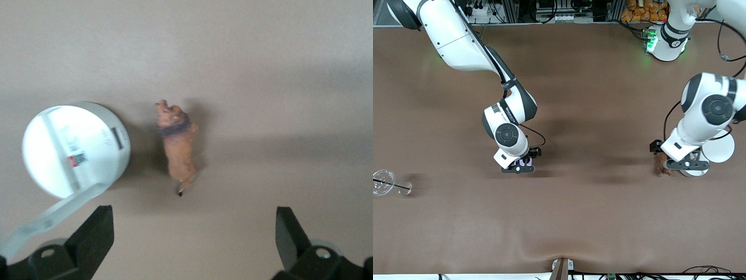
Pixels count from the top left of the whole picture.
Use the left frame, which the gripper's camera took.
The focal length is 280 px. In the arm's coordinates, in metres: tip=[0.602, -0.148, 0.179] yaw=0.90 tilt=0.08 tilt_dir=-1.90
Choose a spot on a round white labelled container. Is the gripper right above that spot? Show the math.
Round white labelled container: at (73, 151)
Where the gripper would land: (215, 151)
Error right in the picture ≈ -0.158 m
Error up in the picture ≈ 0.010 m
Picture right, in the arm's axes = (cos(yaw), sin(yaw)) = (cos(0.90), sin(0.90)) = (0.622, 0.783)
Picture up, in the arm's axes = (-sin(yaw), cos(yaw)) = (-0.783, 0.622)
Move = error right · picture right + error up · picture up = -0.158 · (0.622, 0.783) + 0.010 · (-0.783, 0.622) = (-0.106, -0.117) m
New position = tip + move = (0.602, -0.148) + (-0.106, -0.117) = (0.496, -0.265) m
Distance to move = √((-0.106)² + (-0.117)²) = 0.158 m
Lined up (within 0.02 m)? 0.158 ≥ 0.02, so no
